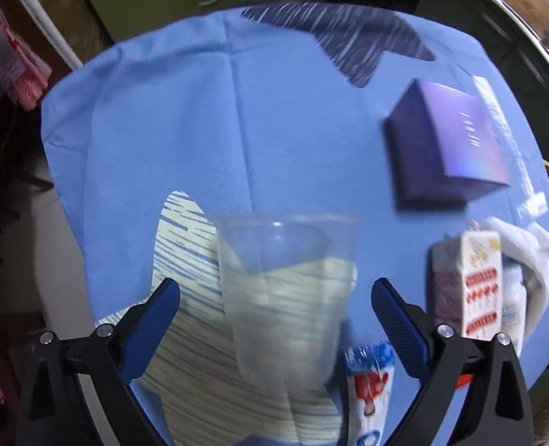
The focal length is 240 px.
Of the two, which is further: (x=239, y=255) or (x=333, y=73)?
(x=333, y=73)

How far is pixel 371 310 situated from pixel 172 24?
1.053ft

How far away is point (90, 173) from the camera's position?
163 mm

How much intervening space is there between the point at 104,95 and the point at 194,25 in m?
0.115

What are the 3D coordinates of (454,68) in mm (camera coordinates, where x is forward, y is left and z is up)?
(188, -229, 193)

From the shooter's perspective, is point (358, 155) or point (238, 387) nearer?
point (238, 387)

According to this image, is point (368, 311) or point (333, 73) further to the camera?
point (333, 73)

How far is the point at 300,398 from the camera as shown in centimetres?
13.5

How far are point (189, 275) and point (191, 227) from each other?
32 mm

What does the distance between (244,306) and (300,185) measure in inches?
3.52

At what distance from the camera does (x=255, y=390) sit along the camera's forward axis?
13.7 cm

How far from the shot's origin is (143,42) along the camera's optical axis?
0.532ft

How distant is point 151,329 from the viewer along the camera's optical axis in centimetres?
8.2

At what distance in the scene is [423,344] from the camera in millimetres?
63

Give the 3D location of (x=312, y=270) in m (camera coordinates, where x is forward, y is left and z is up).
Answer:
(0.152, -0.025, -0.031)

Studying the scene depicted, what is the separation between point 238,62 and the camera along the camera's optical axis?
180 mm

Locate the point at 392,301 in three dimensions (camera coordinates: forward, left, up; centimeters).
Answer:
(9.0, -5.0, -3.4)

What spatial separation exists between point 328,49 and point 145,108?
182 mm

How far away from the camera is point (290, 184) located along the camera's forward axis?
16.2cm

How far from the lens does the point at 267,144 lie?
0.549 feet

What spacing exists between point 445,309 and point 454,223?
0.239 feet
